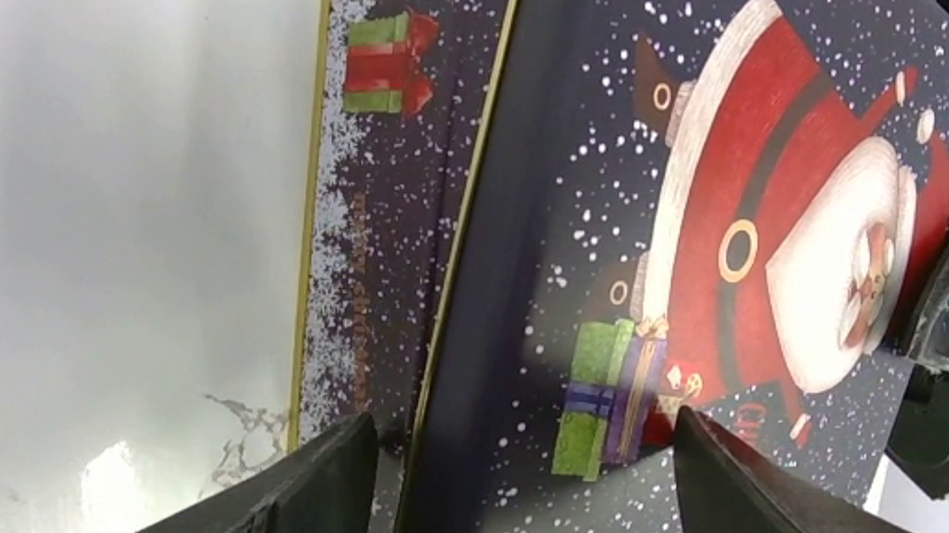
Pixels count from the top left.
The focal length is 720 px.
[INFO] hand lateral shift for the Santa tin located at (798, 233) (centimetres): right: 6.2
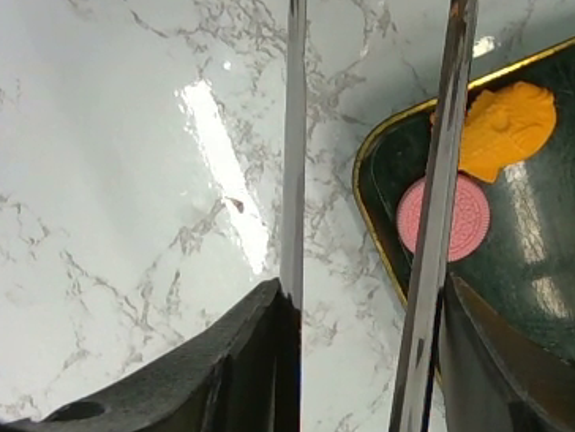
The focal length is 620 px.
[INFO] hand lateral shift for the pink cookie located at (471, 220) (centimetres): right: 5.2
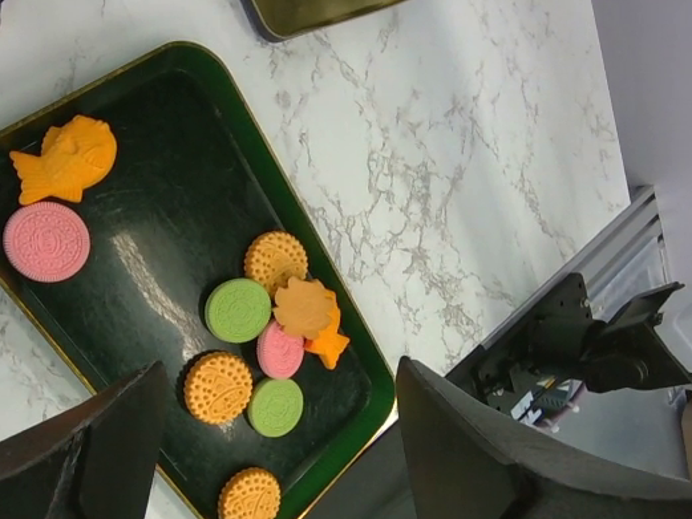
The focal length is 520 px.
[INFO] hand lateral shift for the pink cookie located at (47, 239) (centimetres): left: 13.0
